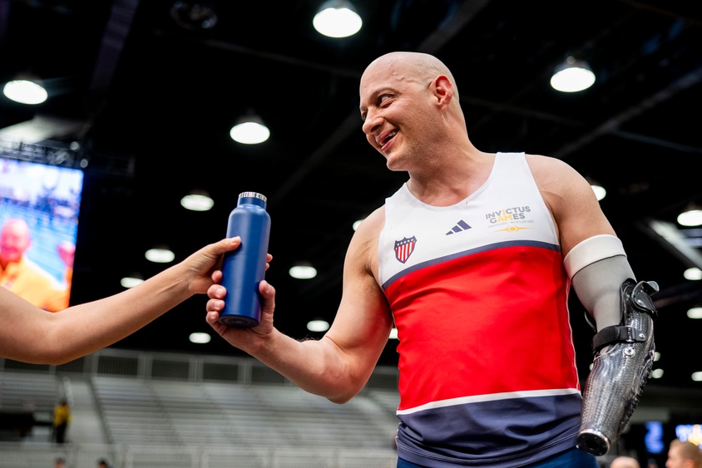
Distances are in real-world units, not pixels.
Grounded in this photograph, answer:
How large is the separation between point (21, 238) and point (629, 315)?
6.11 metres

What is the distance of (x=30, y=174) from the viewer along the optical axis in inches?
278

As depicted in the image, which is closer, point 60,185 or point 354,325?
point 354,325

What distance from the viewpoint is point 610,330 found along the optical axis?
1468 mm

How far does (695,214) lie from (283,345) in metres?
10.3

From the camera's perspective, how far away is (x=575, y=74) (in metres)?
6.66

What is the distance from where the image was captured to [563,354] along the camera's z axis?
1606 mm

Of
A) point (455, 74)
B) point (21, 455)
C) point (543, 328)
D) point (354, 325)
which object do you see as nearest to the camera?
point (543, 328)

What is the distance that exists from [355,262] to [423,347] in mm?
406

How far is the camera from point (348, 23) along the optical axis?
6118mm

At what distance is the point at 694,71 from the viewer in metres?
7.41

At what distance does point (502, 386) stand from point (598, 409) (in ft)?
0.71

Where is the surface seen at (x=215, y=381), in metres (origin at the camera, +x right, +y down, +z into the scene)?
(-4.81, 5.25, 25.29)

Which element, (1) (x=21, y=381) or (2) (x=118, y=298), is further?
(1) (x=21, y=381)

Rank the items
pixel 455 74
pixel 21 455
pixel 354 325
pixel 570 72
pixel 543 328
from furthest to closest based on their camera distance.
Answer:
pixel 21 455 > pixel 455 74 > pixel 570 72 > pixel 354 325 > pixel 543 328

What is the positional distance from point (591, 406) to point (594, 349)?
16 cm

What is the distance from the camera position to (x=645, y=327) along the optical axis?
1.45 metres

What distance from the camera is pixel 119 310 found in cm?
167

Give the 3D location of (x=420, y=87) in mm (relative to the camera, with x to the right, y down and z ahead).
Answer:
(185, -388, 1887)

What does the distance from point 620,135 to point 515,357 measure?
8.27 m

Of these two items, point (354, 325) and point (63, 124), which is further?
point (63, 124)

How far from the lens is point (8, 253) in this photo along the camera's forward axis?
249 inches

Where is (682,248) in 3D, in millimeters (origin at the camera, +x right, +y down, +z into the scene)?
(5499, 248, 11601)
